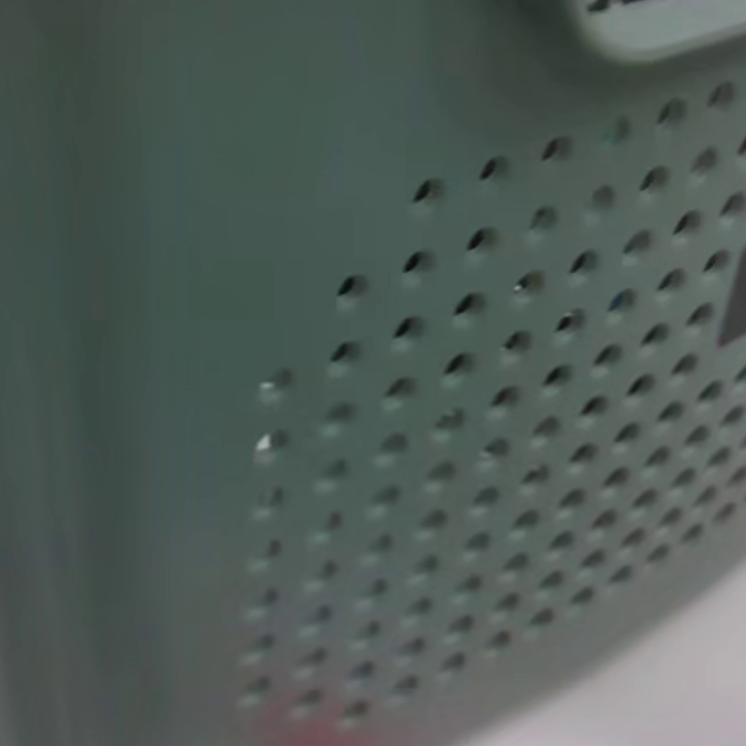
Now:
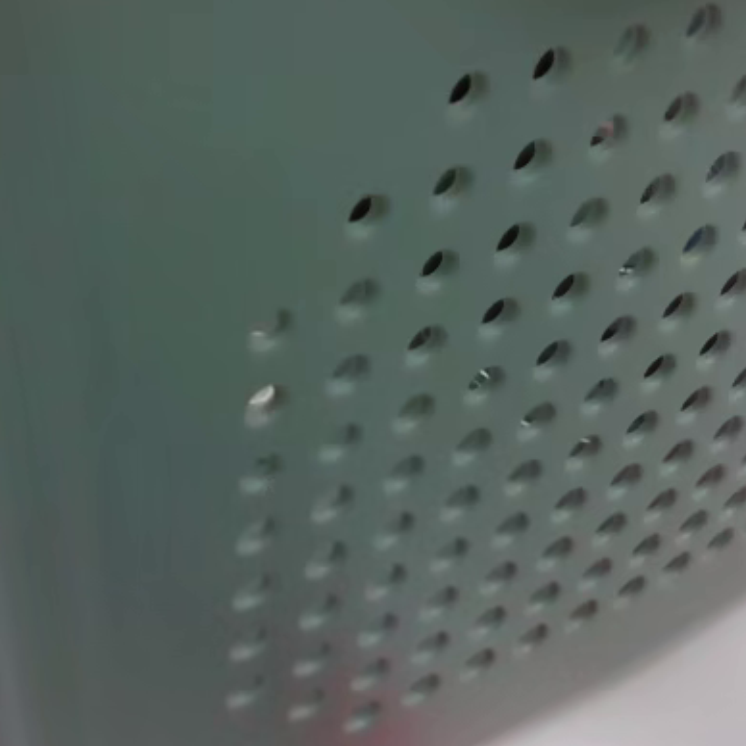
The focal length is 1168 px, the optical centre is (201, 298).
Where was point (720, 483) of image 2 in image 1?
[653, 504]
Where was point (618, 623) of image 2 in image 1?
[570, 630]
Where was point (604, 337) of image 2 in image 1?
[546, 382]
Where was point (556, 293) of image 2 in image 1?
[505, 347]
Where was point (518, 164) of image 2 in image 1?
[470, 246]
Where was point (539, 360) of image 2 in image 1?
[493, 403]
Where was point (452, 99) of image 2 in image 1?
[415, 199]
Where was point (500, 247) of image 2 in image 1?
[457, 312]
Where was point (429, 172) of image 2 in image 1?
[399, 255]
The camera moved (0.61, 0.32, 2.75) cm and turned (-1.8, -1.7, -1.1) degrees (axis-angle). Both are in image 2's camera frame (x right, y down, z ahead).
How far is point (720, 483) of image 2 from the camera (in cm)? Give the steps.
Match in image 1: (653, 504)
Lens distortion: small
With the camera's turn undone = (653, 504) rotated by (1.8, 1.7, 1.1) degrees = (687, 478)
Parallax in x = 687 − 720 = -33 px
Pixels from centre = 687 − 201 = 486 px
Depth = (focal length × move right − pixels from centre × move ahead) / parallax = (1168 × 0.61 − 486 × 2.75) / (-33) = (712.48 − 1336.5) / (-33) = -624.02 / (-33) = 18.9 cm
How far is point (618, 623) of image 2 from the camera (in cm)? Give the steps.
Match in image 1: (570, 630)
Lens distortion: small
With the camera's turn undone = (570, 630) rotated by (1.8, 1.7, 1.1) degrees = (599, 601)
Parallax in y = 601 − 623 = -22 px
Pixels from centre = 601 − 298 = 303 px
Depth = (focal length × move down − pixels from centre × move ahead) / parallax = (1168 × 0.32 − 303 × 2.75) / (-22) = (373.76 − 833.25) / (-22) = -459.49 / (-22) = 20.9 cm
